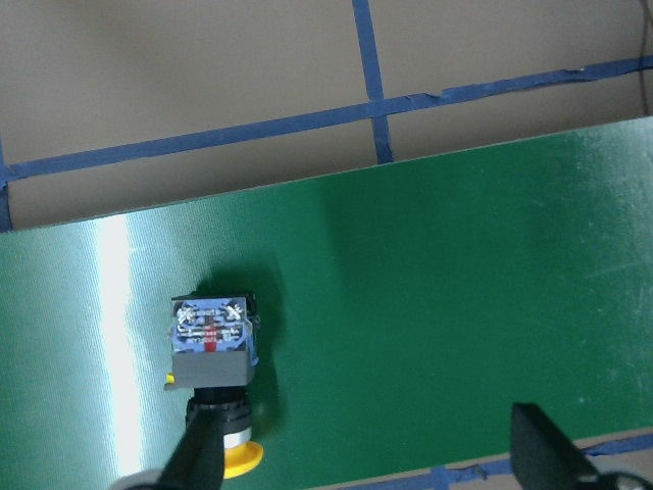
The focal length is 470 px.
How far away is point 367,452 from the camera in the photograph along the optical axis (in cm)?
23.3

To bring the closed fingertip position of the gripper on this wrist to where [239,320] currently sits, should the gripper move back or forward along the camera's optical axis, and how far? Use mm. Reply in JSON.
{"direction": "forward", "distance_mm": 55}

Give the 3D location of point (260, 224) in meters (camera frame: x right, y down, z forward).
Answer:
(-0.033, -0.010, 0.232)

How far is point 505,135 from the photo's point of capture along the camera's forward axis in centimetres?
29.9

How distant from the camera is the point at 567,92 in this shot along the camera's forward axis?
0.30m

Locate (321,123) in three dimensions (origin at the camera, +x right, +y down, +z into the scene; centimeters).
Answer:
(-0.4, -7.7, 29.8)

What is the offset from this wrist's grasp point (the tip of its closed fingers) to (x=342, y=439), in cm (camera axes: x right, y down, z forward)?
(-0.5, 3.8, 7.3)

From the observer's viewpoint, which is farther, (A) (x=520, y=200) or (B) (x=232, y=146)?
(B) (x=232, y=146)

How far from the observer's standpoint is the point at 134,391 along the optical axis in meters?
0.23

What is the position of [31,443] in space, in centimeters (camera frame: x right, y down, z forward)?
(-14.8, 9.9, 23.4)

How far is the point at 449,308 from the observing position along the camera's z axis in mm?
233

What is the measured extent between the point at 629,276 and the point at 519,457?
0.14 meters

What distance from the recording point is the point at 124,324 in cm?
23.4

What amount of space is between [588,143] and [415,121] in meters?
0.10

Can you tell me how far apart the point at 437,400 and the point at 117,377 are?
0.518 ft

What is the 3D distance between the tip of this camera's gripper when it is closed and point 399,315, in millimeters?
80

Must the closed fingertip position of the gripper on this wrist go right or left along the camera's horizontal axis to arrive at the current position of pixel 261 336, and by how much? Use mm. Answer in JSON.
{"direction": "left", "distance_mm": 45}

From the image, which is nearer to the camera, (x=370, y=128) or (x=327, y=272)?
(x=327, y=272)

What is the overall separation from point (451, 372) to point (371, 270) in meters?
0.06

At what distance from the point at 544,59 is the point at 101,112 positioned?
0.918ft

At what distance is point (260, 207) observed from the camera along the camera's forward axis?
0.23 metres

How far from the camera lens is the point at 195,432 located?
12.8 centimetres

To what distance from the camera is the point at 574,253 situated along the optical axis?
233 millimetres

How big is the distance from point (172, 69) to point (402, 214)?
0.18 meters

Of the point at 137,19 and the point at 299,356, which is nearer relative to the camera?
the point at 299,356
